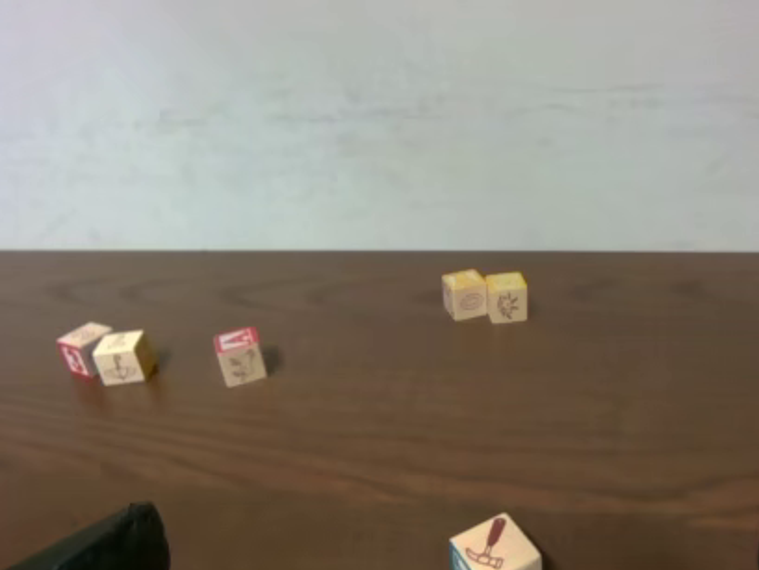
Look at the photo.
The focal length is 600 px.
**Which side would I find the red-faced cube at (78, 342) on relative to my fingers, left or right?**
The red-faced cube at (78, 342) is positioned to the gripper's left.

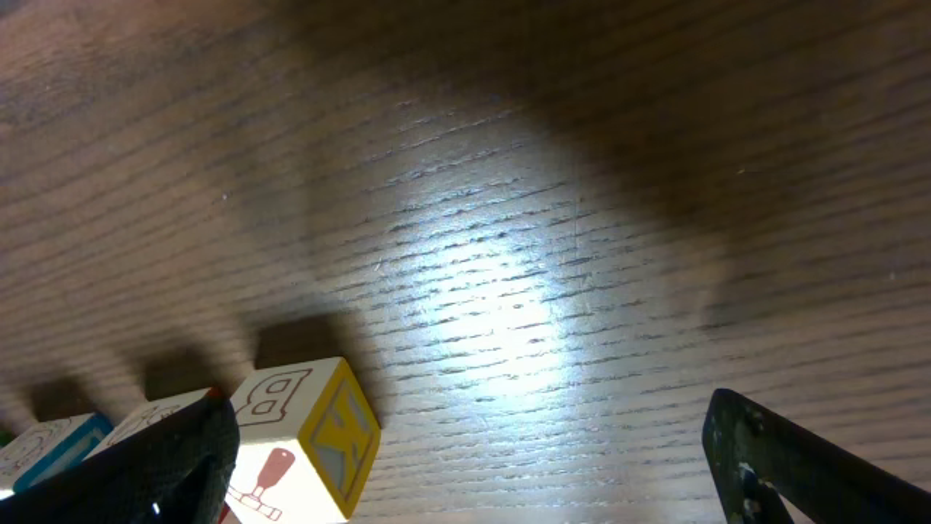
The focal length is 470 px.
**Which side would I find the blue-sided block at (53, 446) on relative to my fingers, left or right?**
The blue-sided block at (53, 446) is positioned to the gripper's left.

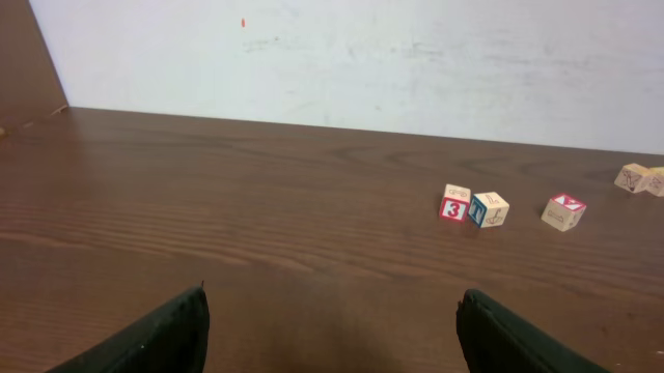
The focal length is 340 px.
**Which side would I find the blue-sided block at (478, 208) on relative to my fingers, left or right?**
The blue-sided block at (478, 208) is positioned to the gripper's right.

